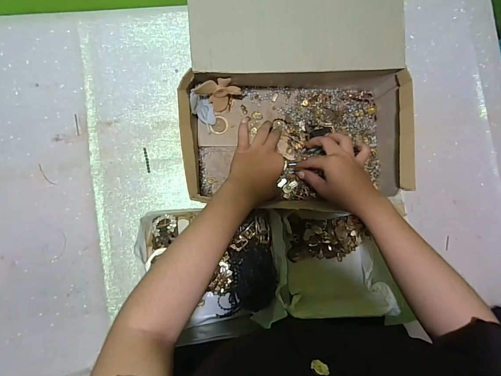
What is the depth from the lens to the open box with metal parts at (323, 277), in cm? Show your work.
Opposite edges: (251, 317), (414, 317)
Real size across the view ≈ 26.3 cm
Size in the image = 414 - 251 = 163 px
Focal length ≈ 300 px
Depth = focal length × real size / size in the image = 300 × 26.3 / 163 = 48.4 cm
